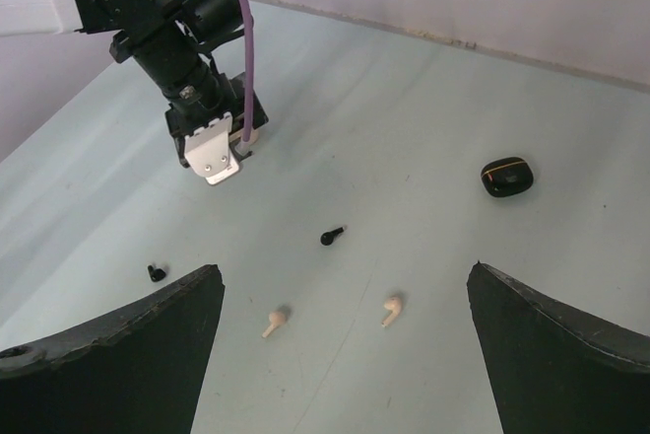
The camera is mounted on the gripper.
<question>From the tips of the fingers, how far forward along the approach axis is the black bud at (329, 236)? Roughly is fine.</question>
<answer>Around 9 inches to go.</answer>
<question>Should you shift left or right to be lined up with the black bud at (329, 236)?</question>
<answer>Should be left.</answer>
